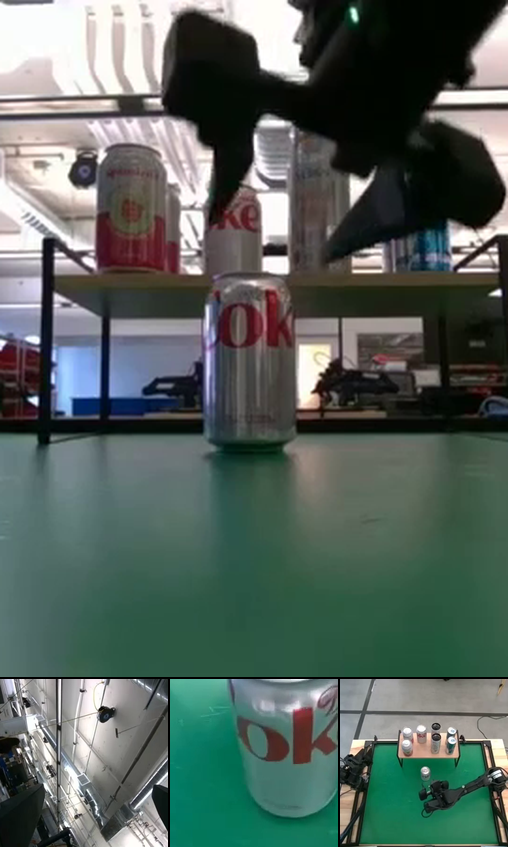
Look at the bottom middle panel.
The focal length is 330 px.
Could you estimate how far pixel <243, 838> is from the camera (inches)? Number only.
Answer: 9.2
Order pixel <176, 733> and the silver Diet Coke can at pixel <292, 714> by distance to the camera: which is closest?
Answer: silver Diet Coke can at pixel <292, 714>
Give me the range from the camera to pixel <195, 791>. I need it in inches. Number only.
Answer: 10.1
